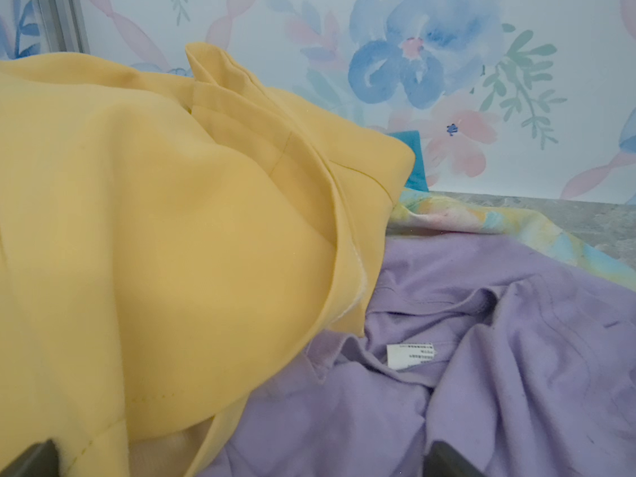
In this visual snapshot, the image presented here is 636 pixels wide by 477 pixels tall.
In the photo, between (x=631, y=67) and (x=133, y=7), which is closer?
(x=133, y=7)

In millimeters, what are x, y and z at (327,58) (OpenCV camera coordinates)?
(6, -189, 439)

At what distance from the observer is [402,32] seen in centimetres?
43.0

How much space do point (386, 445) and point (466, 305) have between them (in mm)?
116

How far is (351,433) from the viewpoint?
6.23 inches

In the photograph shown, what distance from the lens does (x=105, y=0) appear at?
398 mm

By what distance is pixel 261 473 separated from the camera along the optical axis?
14.7 centimetres

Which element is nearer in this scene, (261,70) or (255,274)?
(255,274)

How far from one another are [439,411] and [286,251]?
0.341 feet

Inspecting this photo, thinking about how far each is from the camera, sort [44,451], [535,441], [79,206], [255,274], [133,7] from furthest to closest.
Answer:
[133,7], [535,441], [255,274], [79,206], [44,451]

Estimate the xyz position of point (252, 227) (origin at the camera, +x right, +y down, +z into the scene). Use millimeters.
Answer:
(-29, -4, 159)

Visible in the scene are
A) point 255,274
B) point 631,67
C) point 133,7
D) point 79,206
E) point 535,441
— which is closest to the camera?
point 79,206

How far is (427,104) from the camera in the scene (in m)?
0.47

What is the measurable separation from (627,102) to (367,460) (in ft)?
1.57

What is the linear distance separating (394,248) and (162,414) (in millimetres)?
185

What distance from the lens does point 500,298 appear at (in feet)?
0.83

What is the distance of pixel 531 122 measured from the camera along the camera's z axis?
1.569 feet

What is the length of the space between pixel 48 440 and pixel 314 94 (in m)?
0.43

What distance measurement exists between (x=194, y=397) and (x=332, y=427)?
0.06 m

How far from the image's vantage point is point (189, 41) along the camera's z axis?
0.42 m

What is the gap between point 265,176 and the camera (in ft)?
0.60

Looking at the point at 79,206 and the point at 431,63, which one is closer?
the point at 79,206

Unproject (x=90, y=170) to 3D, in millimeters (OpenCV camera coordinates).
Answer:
(-81, -23, 122)
